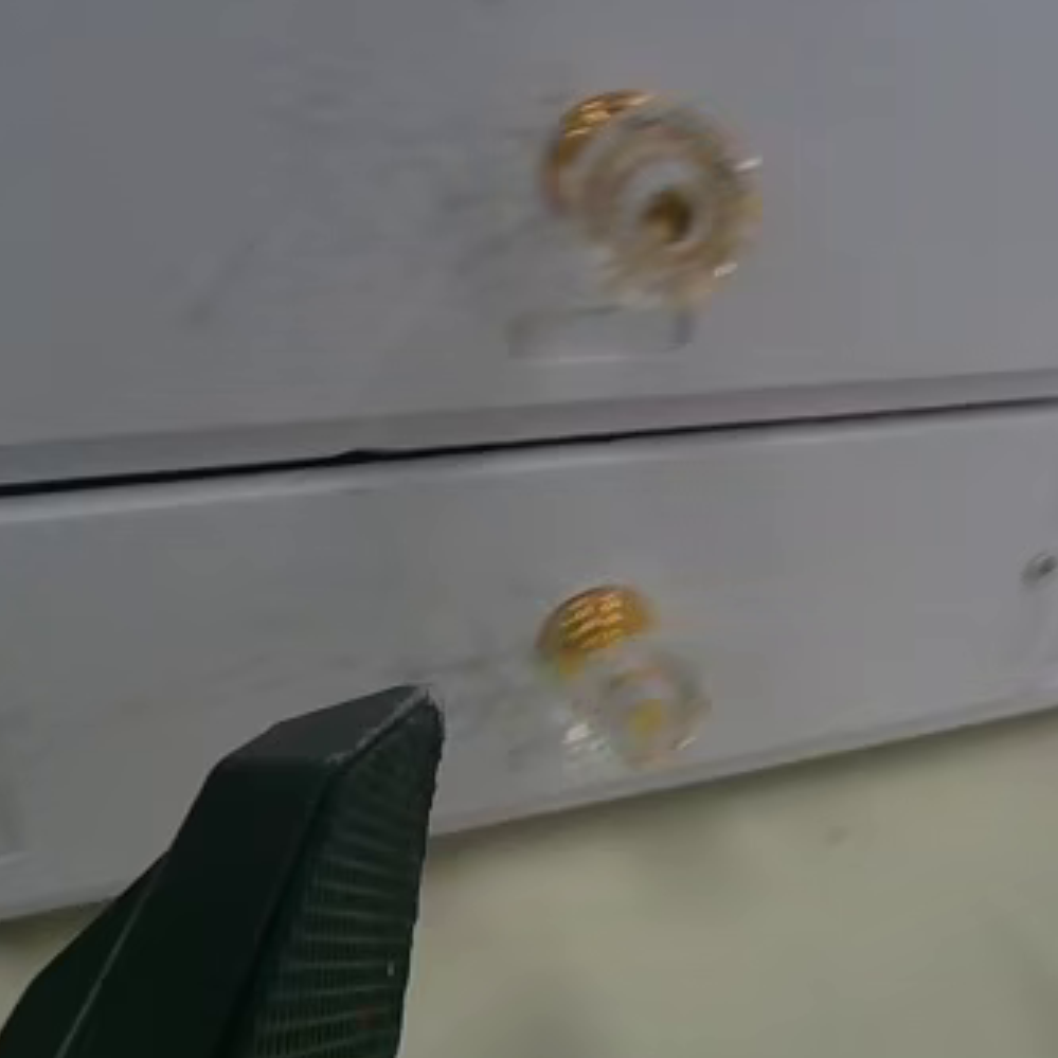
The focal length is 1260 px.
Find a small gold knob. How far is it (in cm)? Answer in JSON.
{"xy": [643, 176], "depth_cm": 11.9}
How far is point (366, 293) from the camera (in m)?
0.115
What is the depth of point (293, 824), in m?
0.068
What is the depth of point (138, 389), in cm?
11.2
